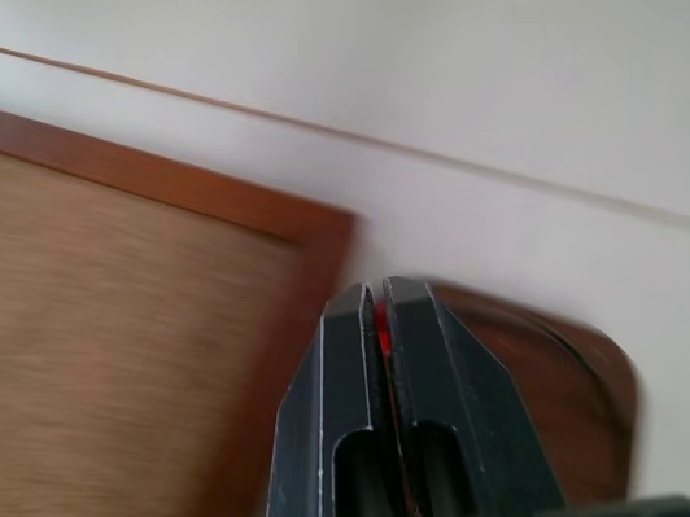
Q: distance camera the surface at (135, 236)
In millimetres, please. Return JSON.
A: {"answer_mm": 161}
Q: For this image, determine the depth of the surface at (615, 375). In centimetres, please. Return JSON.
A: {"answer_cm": 15.8}
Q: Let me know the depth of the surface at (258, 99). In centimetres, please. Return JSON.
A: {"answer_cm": 19.6}
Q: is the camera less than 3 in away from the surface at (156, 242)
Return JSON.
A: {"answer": false}
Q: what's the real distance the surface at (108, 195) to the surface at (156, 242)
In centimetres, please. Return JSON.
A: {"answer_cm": 2.6}
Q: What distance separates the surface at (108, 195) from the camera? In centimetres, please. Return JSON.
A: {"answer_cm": 16.7}
